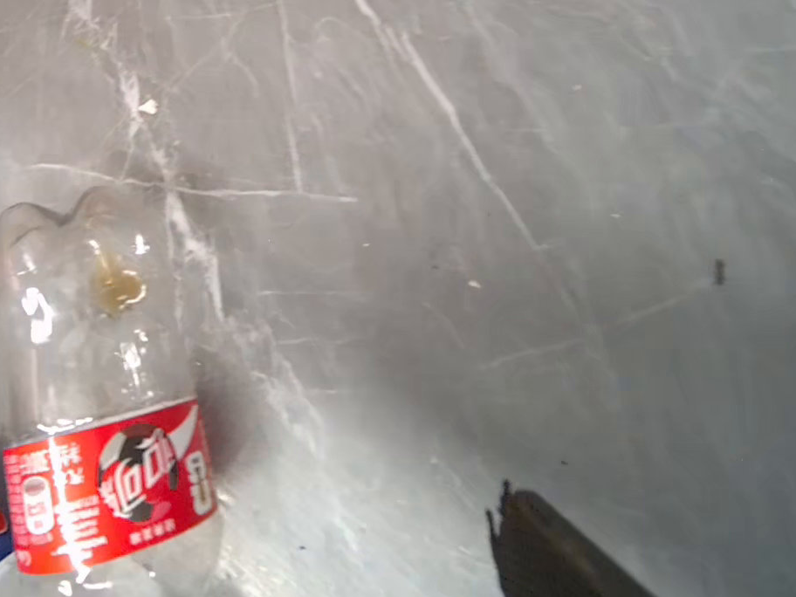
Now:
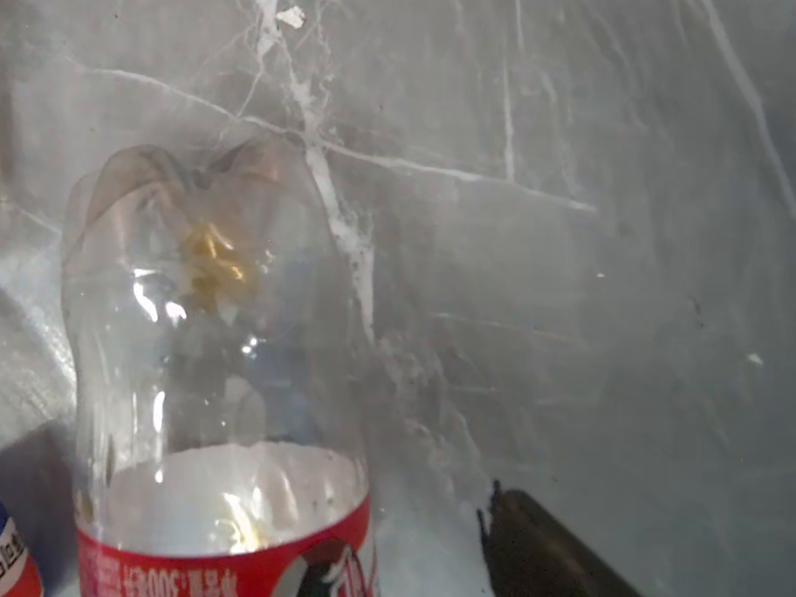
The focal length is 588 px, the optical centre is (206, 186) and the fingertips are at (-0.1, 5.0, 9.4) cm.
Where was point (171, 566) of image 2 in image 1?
[42, 447]
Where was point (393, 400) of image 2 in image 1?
[240, 359]
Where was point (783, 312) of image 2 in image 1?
[487, 247]
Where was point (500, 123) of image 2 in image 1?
[288, 153]
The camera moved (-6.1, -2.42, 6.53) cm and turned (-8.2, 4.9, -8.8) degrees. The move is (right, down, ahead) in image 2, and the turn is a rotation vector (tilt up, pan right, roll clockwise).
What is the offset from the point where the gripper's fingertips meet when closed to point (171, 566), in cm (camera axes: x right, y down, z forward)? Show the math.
In image 1: (42, 447)
Lens distortion: small
Corrected for the turn = (42, 447) rotated by (8.2, -4.9, 8.8) degrees = (-36, 327)
Parallax in y = 327 − 566 = -239 px
Pixels from centre = 327 − 186 = 141 px
Depth = (focal length × move down − pixels from centre × move ahead) ÷ parallax = (588 × (-2.42) − 141 × 6.53) ÷ (-239) = (-1422.96 − 920.73) ÷ (-239) = -2343.69 ÷ (-239) = 9.8 cm
Right of the camera ≈ -0.6 cm
Down from the camera ≈ 5.9 cm
From the fingertips = (right, down, depth) − fingertips = (-0.6, 5.9, 9.8) − (-0.1, 5.0, 9.4) = (-0.5, 0.9, 0.4) cm
Would closing now pinch that exact spot? yes
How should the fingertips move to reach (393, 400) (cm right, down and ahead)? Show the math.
In image 1: (240, 359)
Lens distortion: small
Corrected for the turn = (240, 359) rotated by (8.2, -4.9, 8.8) degrees = (170, 270)
Parallax in x = 170 − 393 = -223 px
Pixels from centre = 170 − 206 = -36 px
Depth = (focal length × move right − pixels from centre × move ahead) ÷ parallax = (588 × (-6.1) − (-36) × 6.53) ÷ (-223) = (-3586.8 − (-235.08)) ÷ (-223) = -3351.72 ÷ (-223) = 15.0 cm
Right of the camera ≈ 4.8 cm
Down from the camera ≈ 5.2 cm
From the fingertips = (right, down, depth) − fingertips = (4.8, 5.2, 15.0) − (-0.1, 5.0, 9.4) = (4.9, 0.2, 5.6) cm
Would closing now pinch that exact spot? no
